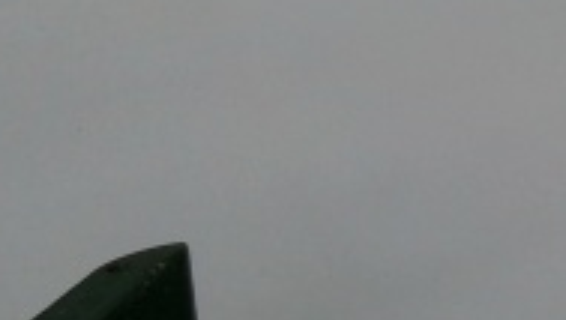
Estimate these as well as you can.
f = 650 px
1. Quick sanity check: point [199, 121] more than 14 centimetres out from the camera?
Yes
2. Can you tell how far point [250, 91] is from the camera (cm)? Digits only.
29.6
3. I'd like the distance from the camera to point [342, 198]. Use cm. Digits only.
23.5
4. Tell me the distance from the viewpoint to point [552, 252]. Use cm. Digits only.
20.3
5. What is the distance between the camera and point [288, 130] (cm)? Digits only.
27.1
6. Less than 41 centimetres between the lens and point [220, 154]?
Yes
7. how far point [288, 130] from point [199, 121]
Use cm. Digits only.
3.8
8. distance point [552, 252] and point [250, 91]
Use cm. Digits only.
15.0
